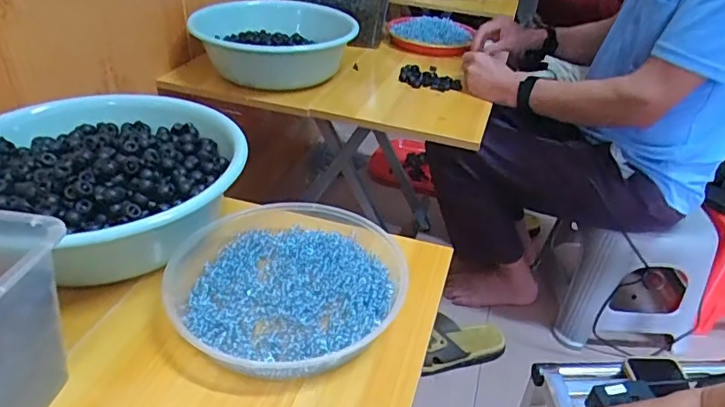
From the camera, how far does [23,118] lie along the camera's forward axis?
0.624 meters

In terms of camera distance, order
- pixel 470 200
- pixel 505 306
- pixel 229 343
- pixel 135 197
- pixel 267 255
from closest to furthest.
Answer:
pixel 229 343
pixel 135 197
pixel 267 255
pixel 470 200
pixel 505 306

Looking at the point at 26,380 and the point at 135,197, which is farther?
the point at 135,197

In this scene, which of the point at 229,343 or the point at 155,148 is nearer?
the point at 229,343

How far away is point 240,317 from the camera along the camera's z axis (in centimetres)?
50.0

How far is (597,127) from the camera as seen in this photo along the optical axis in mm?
866

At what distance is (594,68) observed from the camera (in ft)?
3.120

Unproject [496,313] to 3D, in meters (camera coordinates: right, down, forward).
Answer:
(0.309, 0.254, 1.189)

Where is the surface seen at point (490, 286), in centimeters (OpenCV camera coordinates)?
(29.4, 19.0, 119.1)

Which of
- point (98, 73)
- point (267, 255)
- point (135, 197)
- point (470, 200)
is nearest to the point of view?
point (135, 197)

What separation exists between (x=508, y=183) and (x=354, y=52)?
0.421m

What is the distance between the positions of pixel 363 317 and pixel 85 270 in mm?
276

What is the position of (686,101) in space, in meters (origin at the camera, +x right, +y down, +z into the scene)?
(0.501, -0.158, 0.788)

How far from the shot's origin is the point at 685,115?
81.2cm

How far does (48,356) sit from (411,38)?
0.923 m

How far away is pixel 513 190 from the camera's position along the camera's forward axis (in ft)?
3.415

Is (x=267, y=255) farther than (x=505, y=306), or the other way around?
(x=505, y=306)

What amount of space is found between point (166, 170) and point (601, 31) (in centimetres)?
89.8

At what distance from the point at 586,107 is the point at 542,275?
2.086ft

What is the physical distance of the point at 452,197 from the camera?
1078mm

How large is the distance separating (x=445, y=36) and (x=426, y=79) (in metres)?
0.259

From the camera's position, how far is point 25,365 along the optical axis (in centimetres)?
39.1

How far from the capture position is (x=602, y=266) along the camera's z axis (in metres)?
1.061
